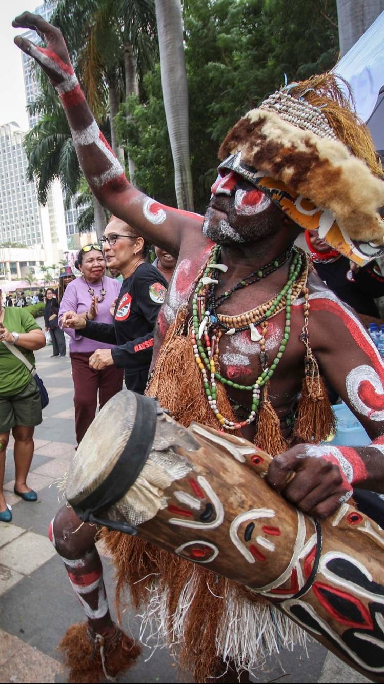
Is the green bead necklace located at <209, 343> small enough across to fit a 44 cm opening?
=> Yes.
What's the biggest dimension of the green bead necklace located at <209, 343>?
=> 41 cm or so.
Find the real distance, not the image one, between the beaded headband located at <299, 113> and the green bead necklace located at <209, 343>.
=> Around 51 cm.
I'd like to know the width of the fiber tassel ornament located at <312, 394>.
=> 6 cm
